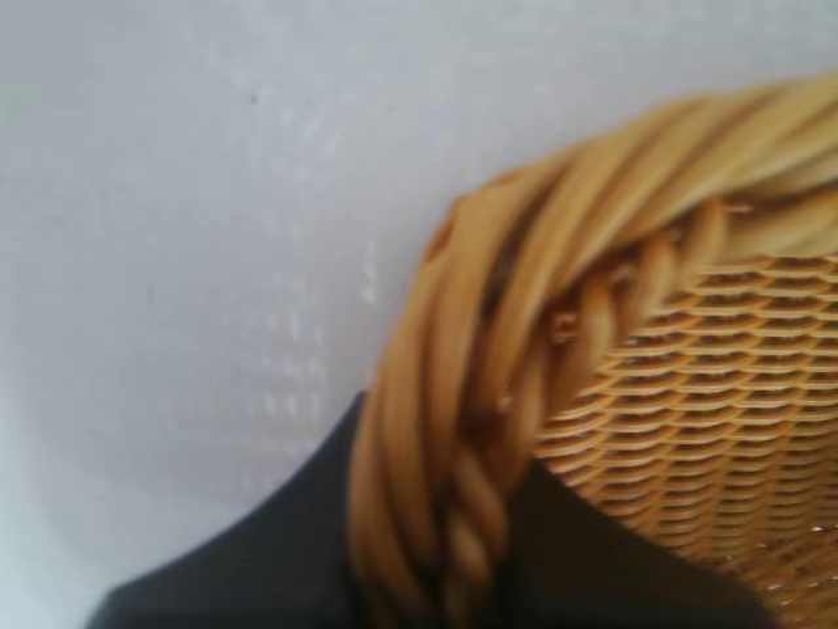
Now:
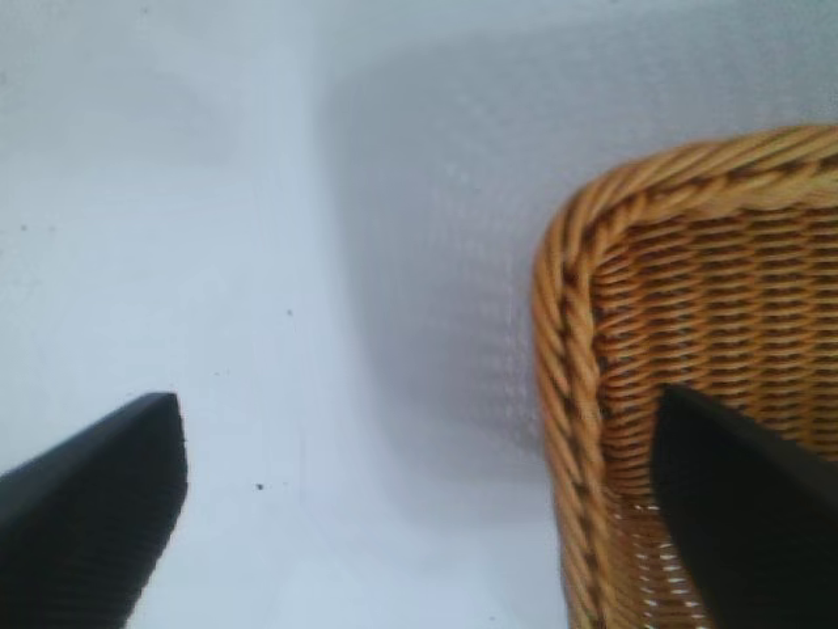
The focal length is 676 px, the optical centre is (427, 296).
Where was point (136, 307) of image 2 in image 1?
out of view
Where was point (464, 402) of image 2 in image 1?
[238, 457]
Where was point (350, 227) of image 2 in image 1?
[13, 138]
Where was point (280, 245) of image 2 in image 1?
out of view
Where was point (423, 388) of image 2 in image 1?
[165, 436]
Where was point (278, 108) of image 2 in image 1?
out of view
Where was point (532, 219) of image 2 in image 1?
[376, 164]
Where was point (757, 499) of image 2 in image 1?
on the gripper
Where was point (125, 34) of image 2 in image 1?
out of view
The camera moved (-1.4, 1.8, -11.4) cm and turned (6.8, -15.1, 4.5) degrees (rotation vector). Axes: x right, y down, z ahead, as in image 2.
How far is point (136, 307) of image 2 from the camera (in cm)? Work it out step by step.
In image 1: out of view, so can't triangulate
Estimated depth: about 26.3 cm
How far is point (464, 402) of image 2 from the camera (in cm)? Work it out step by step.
In image 1: (238, 457)
Lens distortion: small
Corrected for the turn = (238, 457) rotated by (-6.8, 15.1, -4.5) degrees = (434, 545)
Parallax in y = 545 - 402 = 143 px
Pixels from centre = 545 - 296 = 249 px
Depth = (focal length * move down - pixels from centre * move ahead) / parallax = (676 * 1.8 - 249 * (-11.4)) / 143 = (1216.8 - (-2838.6)) / 143 = 4055.4 / 143 = 28.4 cm
